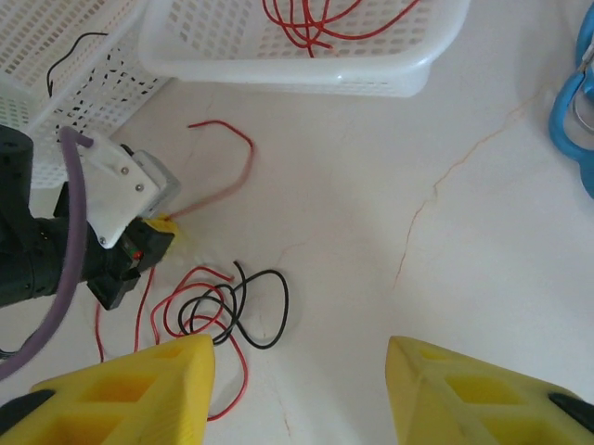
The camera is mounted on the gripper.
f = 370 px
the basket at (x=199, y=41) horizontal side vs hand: left
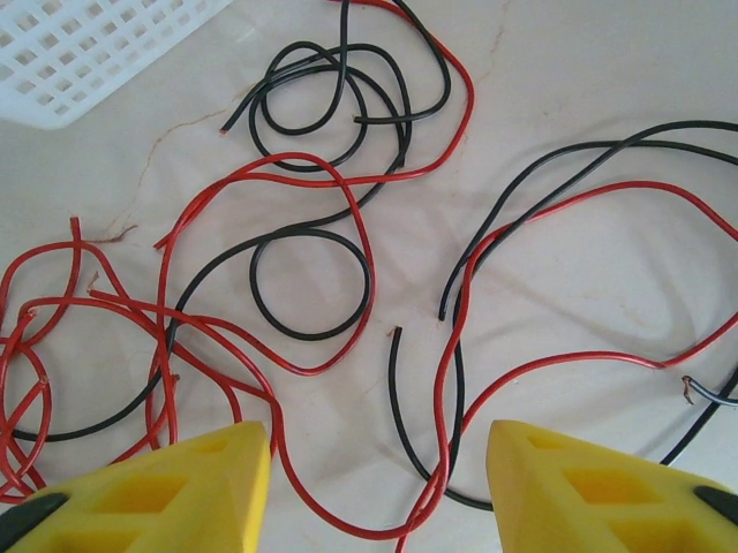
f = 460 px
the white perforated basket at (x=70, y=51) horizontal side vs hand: left
